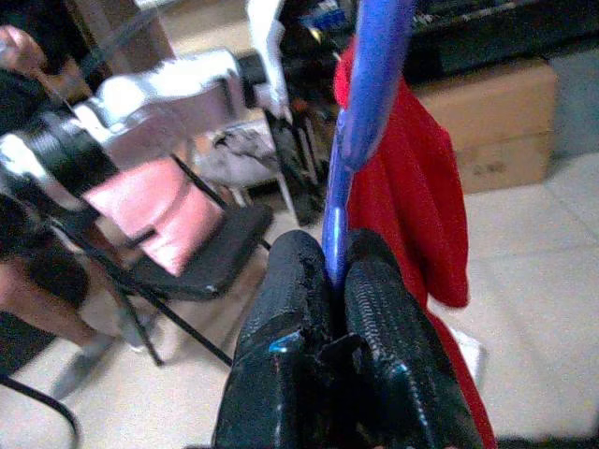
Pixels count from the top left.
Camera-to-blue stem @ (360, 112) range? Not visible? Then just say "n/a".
6.6 cm
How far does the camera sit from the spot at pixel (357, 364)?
6.1 cm
